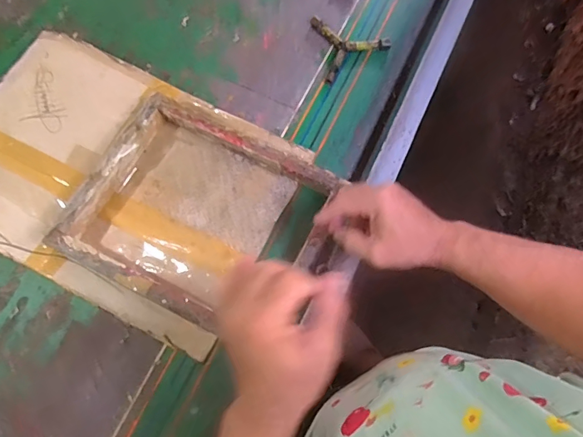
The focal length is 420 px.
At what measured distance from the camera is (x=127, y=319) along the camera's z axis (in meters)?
0.568

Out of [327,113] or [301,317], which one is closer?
[301,317]

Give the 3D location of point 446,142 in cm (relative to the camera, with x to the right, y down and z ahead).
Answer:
(65.2, -31.9, 178.3)

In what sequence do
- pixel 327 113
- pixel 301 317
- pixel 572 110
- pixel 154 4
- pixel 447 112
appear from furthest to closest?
pixel 447 112, pixel 572 110, pixel 154 4, pixel 327 113, pixel 301 317

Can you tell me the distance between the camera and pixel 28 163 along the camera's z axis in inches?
25.50

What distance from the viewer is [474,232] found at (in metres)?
0.447

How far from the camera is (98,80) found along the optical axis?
26.92 inches

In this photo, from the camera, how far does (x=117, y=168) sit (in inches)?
23.91

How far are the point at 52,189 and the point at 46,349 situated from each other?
0.764 feet

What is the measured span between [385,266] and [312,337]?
5.90 inches

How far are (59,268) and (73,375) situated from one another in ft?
0.485

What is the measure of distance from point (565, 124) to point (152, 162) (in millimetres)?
1351

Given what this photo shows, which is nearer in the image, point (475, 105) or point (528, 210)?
point (528, 210)

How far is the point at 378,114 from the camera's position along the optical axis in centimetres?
69.2

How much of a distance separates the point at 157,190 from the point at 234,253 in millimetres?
159

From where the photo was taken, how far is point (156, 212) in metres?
0.623

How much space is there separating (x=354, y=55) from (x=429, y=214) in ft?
1.199

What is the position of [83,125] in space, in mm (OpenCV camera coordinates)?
(-327, -145, 665)

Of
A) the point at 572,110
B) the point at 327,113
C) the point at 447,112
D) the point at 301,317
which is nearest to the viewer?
the point at 301,317

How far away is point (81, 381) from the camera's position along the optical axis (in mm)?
546

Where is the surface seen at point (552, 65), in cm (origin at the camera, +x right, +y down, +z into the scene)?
(113.2, -66.4, 183.8)

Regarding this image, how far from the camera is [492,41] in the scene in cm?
177.3

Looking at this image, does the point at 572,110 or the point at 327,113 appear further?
the point at 572,110
